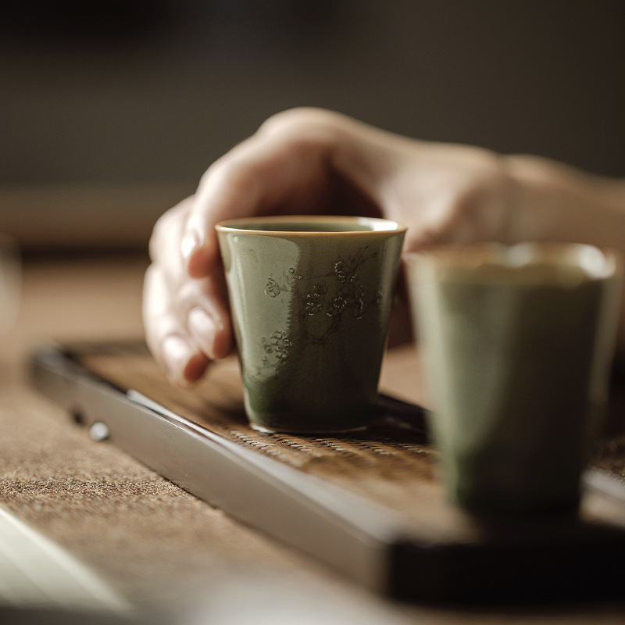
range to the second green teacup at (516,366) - 29 cm.
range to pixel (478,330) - 29 cm.
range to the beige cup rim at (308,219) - 40 cm.
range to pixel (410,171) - 49 cm.
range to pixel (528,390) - 29 cm.
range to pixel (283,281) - 35 cm.
